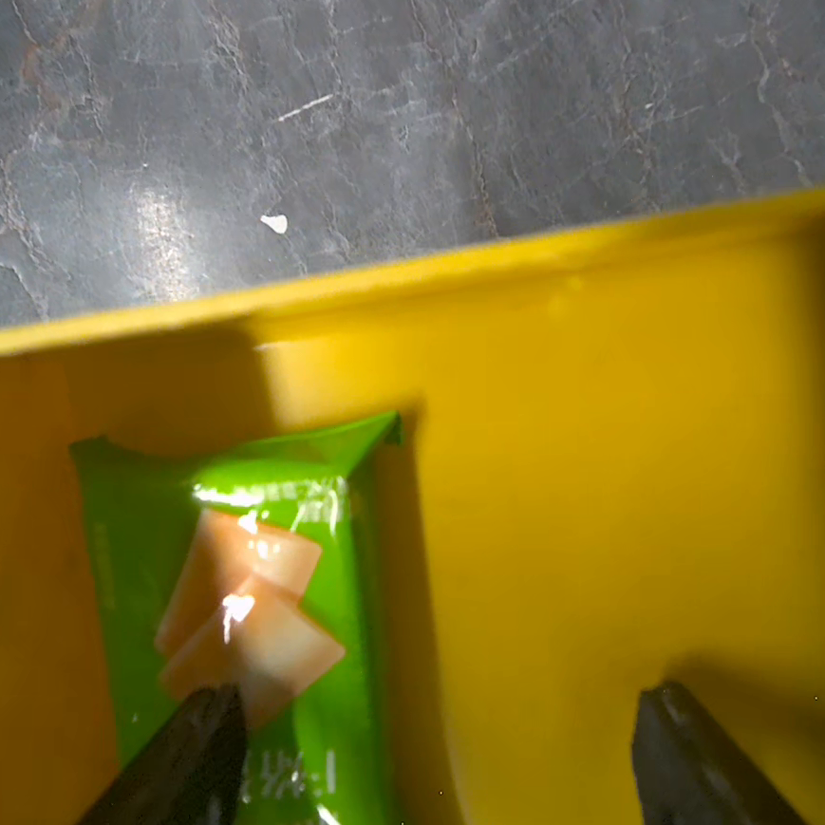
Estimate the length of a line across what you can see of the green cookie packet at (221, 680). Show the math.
Physical size ≈ 4.3 cm
Opposite edges: (111, 692), (382, 665)
Apparent size = √((382 - 111)² + (692 - 665)²) = 272 px
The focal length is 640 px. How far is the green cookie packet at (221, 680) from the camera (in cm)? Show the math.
Distance = focal length × physical size / apparent size = 640 × 4.3 / 272 = 10.1 cm
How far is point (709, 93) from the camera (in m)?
0.246
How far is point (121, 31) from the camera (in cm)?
24.9
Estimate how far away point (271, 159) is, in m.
0.251
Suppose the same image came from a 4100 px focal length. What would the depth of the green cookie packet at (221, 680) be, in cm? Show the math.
Distance = focal length × physical size / apparent size = 4100 × 4.3 / 272 = 64.8 cm
